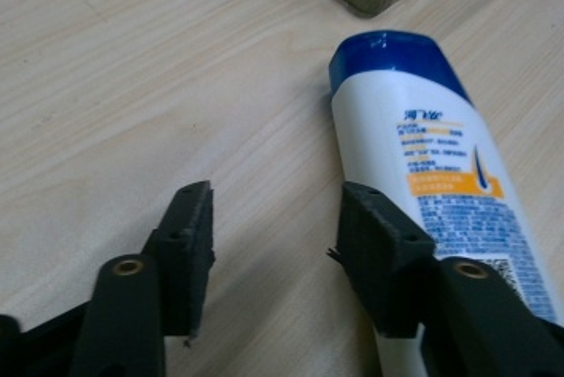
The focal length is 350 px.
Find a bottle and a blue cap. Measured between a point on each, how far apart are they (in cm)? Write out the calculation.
Bottle: pixel (418, 148), depth ≈ 11.0 cm
Blue cap: pixel (401, 51), depth ≈ 12.8 cm
Gap across the image ≈ 3.8 cm
Depth gap = 12.8 − 11.0 = 1.8 cm
Straight-line distance = √(gap across the image² + depth gap²) = √(3.8² + 1.8²) = 4.2 cm
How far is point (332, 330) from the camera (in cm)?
11.9
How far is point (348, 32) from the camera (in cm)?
17.9
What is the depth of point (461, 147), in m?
0.113
